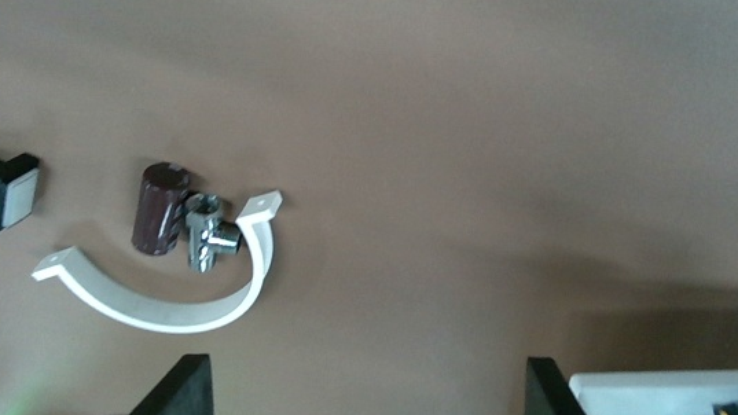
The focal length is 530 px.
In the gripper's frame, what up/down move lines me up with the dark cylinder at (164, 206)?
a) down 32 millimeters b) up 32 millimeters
b) up 32 millimeters
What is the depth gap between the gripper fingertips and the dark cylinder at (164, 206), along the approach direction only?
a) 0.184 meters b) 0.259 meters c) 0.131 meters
a) 0.184 meters
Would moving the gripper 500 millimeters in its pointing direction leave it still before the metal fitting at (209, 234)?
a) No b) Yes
a) No
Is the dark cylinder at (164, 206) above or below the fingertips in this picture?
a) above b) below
a) above
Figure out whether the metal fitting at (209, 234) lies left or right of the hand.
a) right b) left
b) left
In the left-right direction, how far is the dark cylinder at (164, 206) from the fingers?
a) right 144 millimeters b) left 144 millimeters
b) left 144 millimeters
